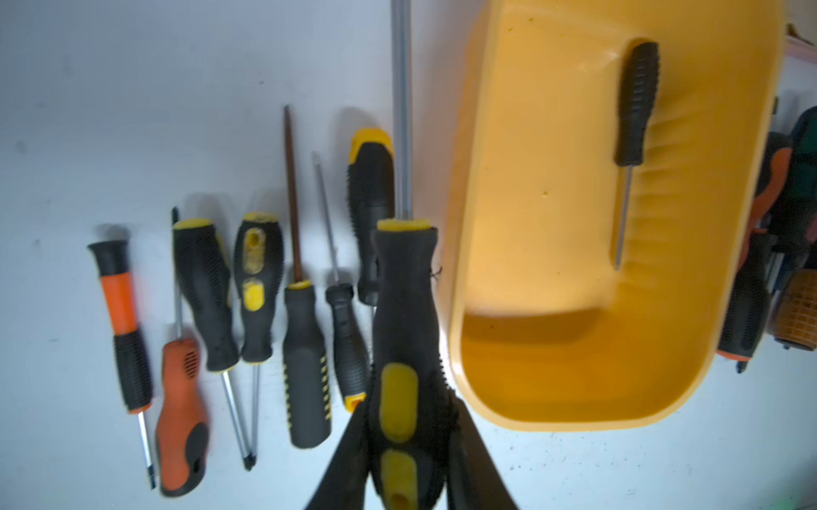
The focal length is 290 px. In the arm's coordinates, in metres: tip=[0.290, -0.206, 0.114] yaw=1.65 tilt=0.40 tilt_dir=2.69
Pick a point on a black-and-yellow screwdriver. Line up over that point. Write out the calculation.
Black-and-yellow screwdriver: at (404, 304)
Where the gripper would land: (406, 411)
Error right in the picture ~ -0.004 m
Error up in the picture ~ 0.038 m
Picture right, in the arm's axes = (cos(yaw), sin(yaw)) = (cos(1.65), sin(1.65)) = (-0.079, 0.997)
Picture up, in the arm's axes = (-sin(yaw), cos(yaw)) = (-0.997, -0.079)
Move = error right * picture right + error up * picture up = -0.004 * (-0.079, 0.997) + 0.038 * (-0.997, -0.079) = (-0.038, -0.007) m
Target = tip + move = (0.290, -0.206) + (-0.038, -0.007) = (0.252, -0.213) m
Distance to move = sqrt((-0.038)**2 + (-0.007)**2) = 0.039 m
Lined up before moving (within 0.02 m)? 0.039 >= 0.02, so no
